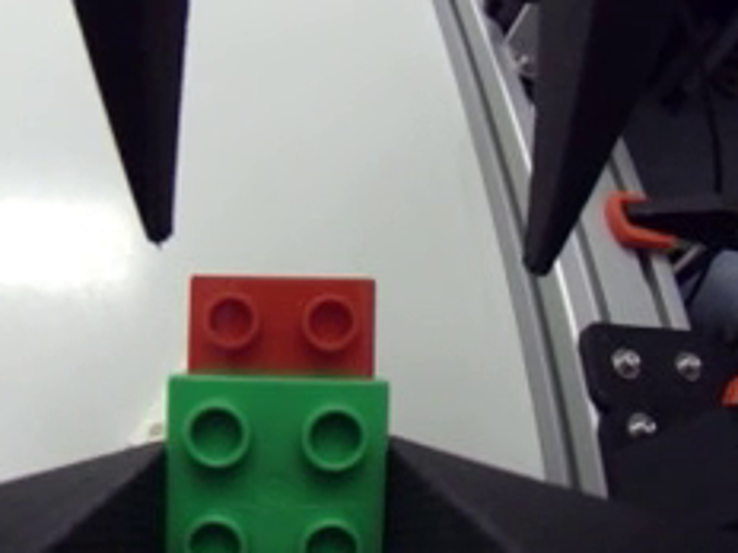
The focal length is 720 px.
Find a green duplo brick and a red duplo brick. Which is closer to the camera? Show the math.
Green duplo brick: at (278, 440), depth ≈ 10.4 cm
Red duplo brick: at (271, 322), depth ≈ 12.5 cm
Depths: 10.4 < 12.5
Closer: green duplo brick
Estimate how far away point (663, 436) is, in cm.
23.3
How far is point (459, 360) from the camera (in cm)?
31.2
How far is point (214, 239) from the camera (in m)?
0.31
